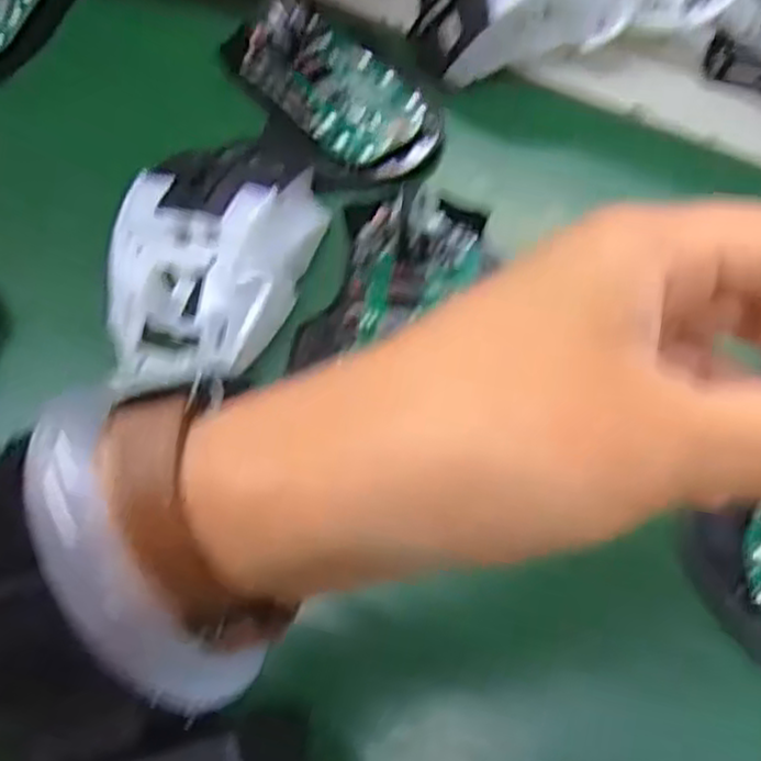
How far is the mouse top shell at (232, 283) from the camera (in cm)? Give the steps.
Edges: (221, 145), (221, 377)
Physical size ≈ 8.5 cm
Size in pixels = 377 - 145 = 232 px
Focal length ≈ 800 px
Distance = focal length * physical size / size in pixels = 800 * 8.5 / 232 = 29.3 cm
